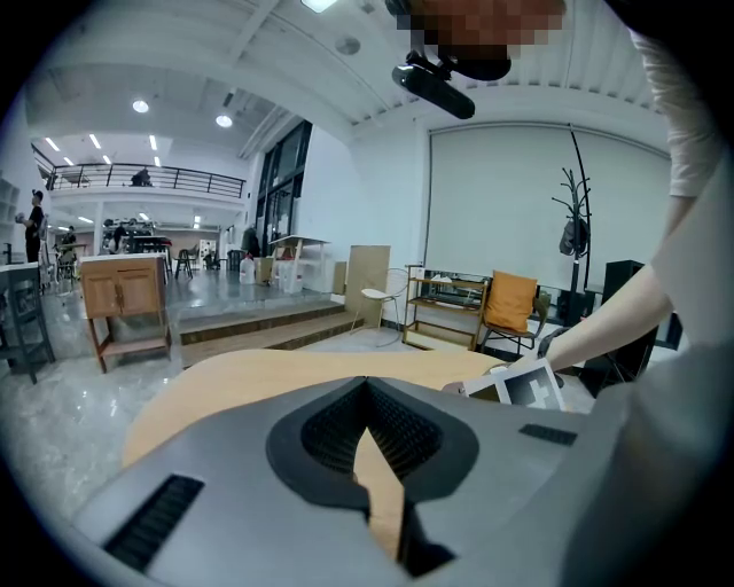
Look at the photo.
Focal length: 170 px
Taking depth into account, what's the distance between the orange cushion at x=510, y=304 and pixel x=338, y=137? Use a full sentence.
As the crow flies, the orange cushion at x=510, y=304 to pixel x=338, y=137 is 2.98 m.

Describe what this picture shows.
A wide-angle view past a grey and black gripper shows a light wooden tabletop, a person's arm reaching in from the right, and a roomy interior with chairs, a shelf cart, a wooden cabinet and a few steps.

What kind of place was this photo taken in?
It is a large, bright indoor space with white walls, a shiny grey floor and an upper level with a railing.

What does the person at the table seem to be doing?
The person seems to be handling a flat white-and-grey item at the edge of the table, though the exact task isn't clear.

